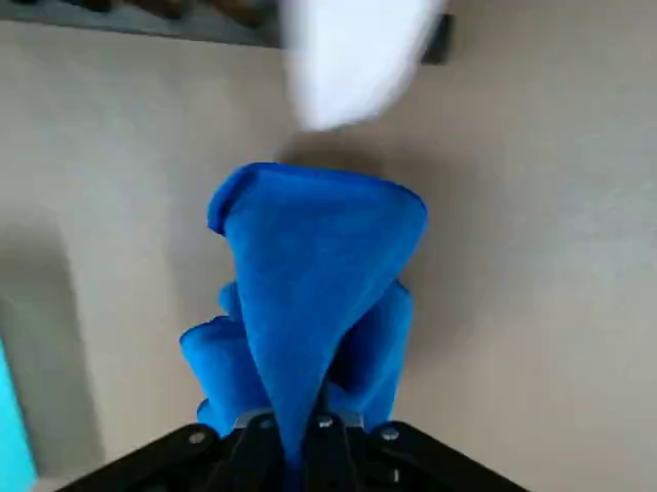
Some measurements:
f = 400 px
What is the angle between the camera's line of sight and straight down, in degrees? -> 23°
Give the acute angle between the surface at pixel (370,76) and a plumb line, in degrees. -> 74°
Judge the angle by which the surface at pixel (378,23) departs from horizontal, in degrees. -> 18°
